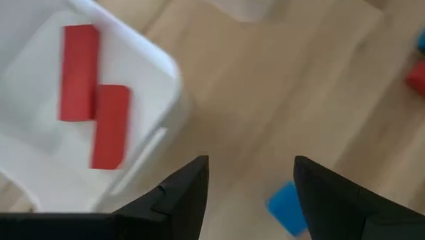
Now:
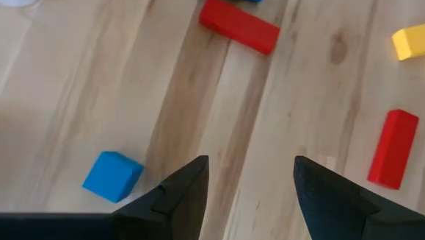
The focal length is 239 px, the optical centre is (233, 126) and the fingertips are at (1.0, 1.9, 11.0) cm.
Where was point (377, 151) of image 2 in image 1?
out of view
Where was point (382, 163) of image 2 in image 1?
out of view
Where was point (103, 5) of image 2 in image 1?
[316, 36]
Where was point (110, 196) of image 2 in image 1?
[289, 226]
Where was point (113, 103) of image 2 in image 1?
[299, 132]
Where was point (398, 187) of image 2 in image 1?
out of view
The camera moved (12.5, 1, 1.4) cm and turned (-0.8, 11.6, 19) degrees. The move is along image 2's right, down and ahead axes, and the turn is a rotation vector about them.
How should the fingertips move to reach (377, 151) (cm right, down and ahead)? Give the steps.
Match in image 1: out of view, so can't triangulate
Depth ≈ 23.9 cm
Right of the camera ≈ 14.6 cm
Down from the camera ≈ 2.5 cm
From the fingertips = (right, down, depth) − fingertips = (14.6, 2.5, 23.9) − (1.0, 1.9, 11.0) = (13.6, 0.6, 12.9) cm
Between the fingers? no
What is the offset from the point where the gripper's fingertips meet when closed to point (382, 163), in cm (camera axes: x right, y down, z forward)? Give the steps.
Match in image 1: out of view, so can't triangulate
Depth ≈ 22.6 cm
Right of the camera ≈ 14.3 cm
Down from the camera ≈ 3.6 cm
From the fingertips = (right, down, depth) − fingertips = (14.3, 3.6, 22.6) − (1.0, 1.9, 11.0) = (13.3, 1.7, 11.6) cm
Between the fingers? no
